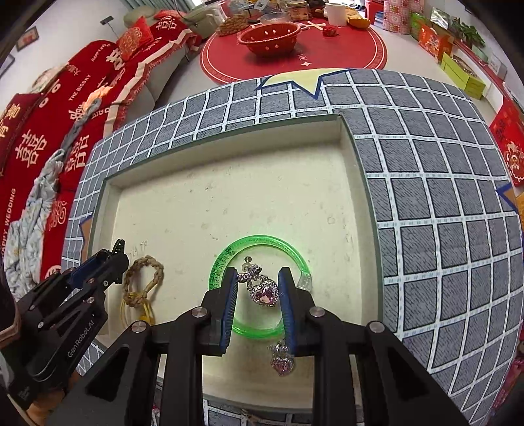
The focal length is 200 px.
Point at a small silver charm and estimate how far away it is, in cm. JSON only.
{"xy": [264, 293], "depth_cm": 13.3}
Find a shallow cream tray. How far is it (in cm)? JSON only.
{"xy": [290, 181], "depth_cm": 16.3}
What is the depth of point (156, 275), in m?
0.17
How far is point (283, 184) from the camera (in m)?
0.16
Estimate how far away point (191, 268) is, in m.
0.17
